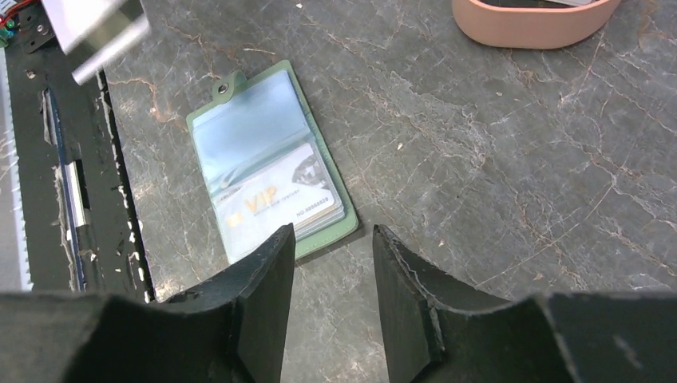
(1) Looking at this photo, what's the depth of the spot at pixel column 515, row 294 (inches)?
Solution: Approx. 8.0 inches.
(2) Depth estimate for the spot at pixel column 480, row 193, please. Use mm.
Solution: Approx. 222 millimetres.
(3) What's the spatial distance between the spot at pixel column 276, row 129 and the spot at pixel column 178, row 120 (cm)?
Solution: Approx. 10.9 centimetres.
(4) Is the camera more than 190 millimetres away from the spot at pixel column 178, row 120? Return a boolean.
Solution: True
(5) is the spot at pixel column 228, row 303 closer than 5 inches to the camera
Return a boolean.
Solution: True
